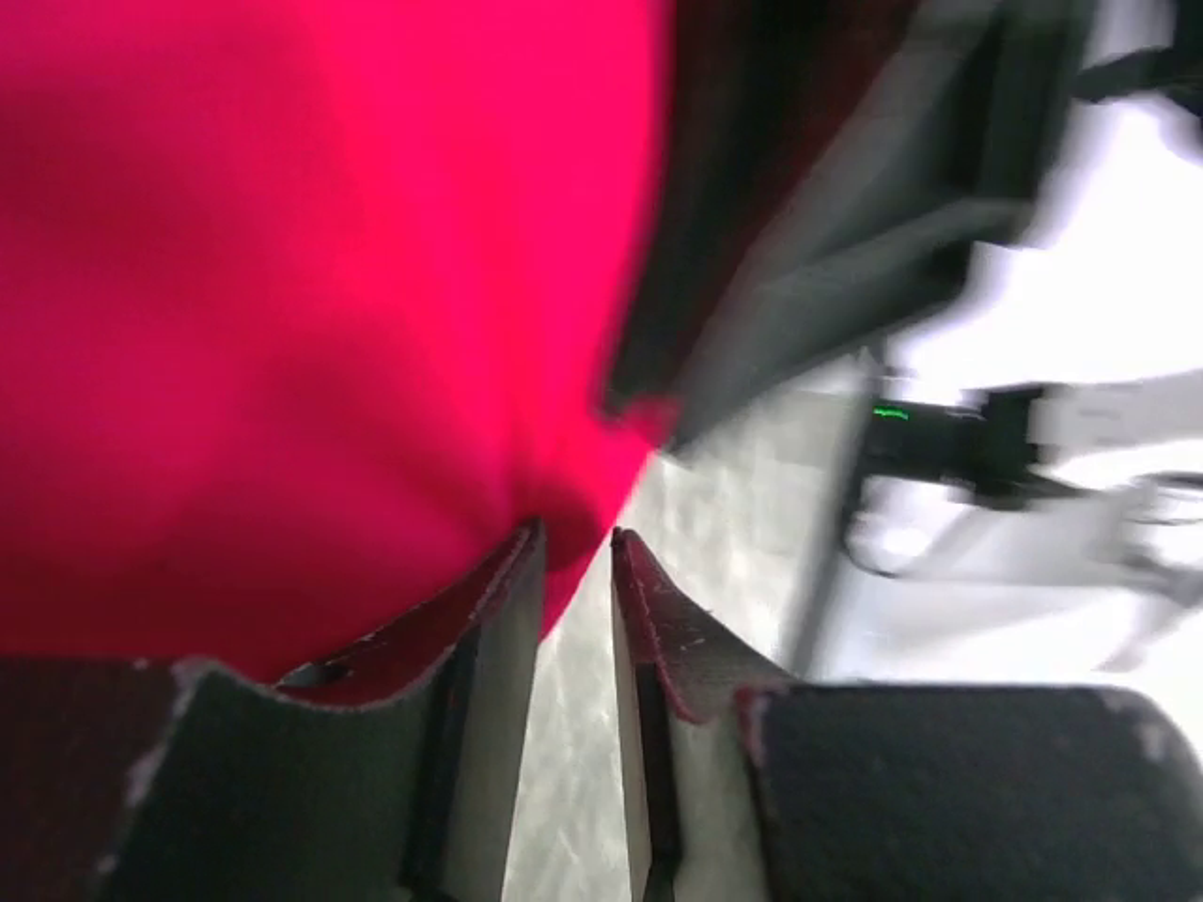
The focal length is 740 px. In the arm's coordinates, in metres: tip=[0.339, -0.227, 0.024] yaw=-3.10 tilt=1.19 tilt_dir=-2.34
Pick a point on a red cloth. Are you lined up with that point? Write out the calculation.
Red cloth: at (320, 239)
Spot straight below the gripper: (533, 536)
Offset right in the image ~ -0.050 m
Offset up in the image ~ 0.055 m
Image right, in the arm's axes = (cos(yaw), sin(yaw)) = (cos(-3.10), sin(-3.10)) = (-0.999, -0.042)
Image up, in the arm's axes = (-sin(yaw), cos(yaw)) = (0.042, -0.999)
Move = offset right * image right + offset up * image up = -0.050 * (-0.999, -0.042) + 0.055 * (0.042, -0.999) = (0.052, -0.053) m
Goal = tip + move = (0.339, -0.227) + (0.052, -0.053) = (0.391, -0.280) m
Distance to move = sqrt(0.052**2 + (-0.053)**2) = 0.074 m
Lined up (within 0.02 m)? 0.074 >= 0.02, so no
